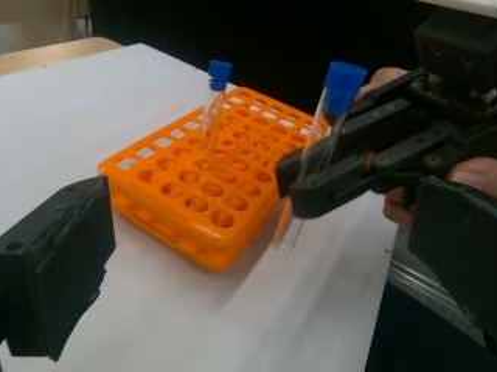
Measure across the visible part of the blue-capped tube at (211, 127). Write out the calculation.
Actual span ≈ 8.9 cm
Endpoints: (206, 170), (221, 61)
Span in the image = √((221 - 206)² + (170 - 61)²) = 110 px
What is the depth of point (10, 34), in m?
2.027
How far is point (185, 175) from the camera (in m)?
0.276
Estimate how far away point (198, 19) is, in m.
1.251
